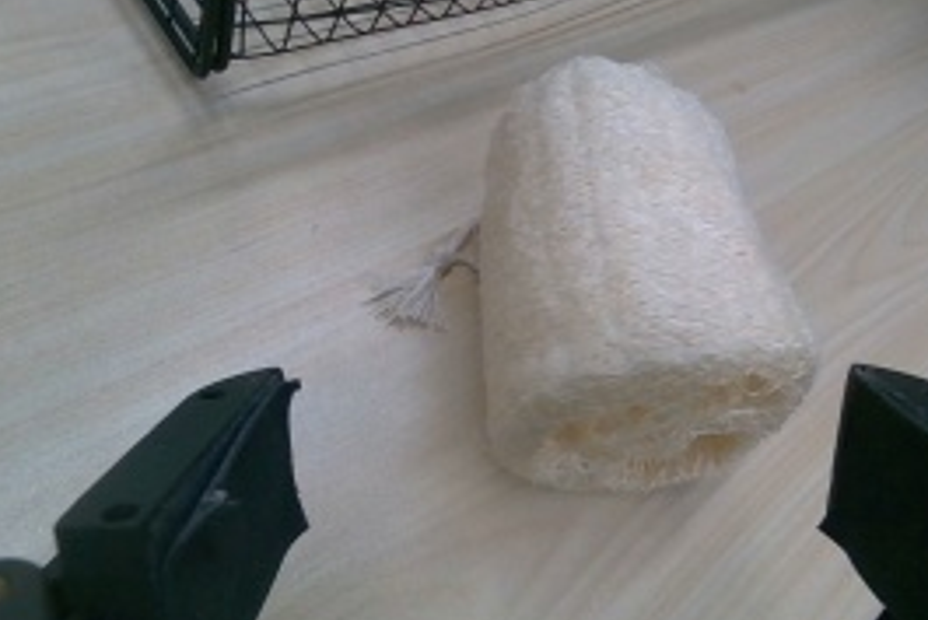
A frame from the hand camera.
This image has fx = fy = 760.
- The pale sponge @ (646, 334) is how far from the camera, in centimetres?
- Approximately 13.0 centimetres.
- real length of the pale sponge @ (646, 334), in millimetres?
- 92 millimetres end to end.
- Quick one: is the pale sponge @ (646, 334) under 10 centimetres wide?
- Yes.
